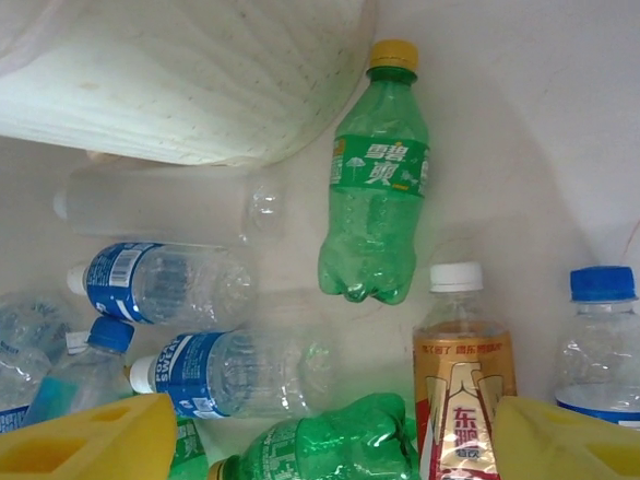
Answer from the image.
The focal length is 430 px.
Prompt: Between the claim that the white cap at column 463, row 276 is further left than the green bottle at column 346, row 454 and the claim that the green bottle at column 346, row 454 is further left than the white cap at column 463, row 276, which is correct, the first claim or the second claim?
(1) the first claim (2) the second claim
Response: (2) the second claim

Prompt: If the green bottle at column 346, row 454 were in the middle of the frame, which direction, left or right, would the camera turn to put the white cap at column 463, row 276 there instead?
(1) right (2) left
Response: (1) right

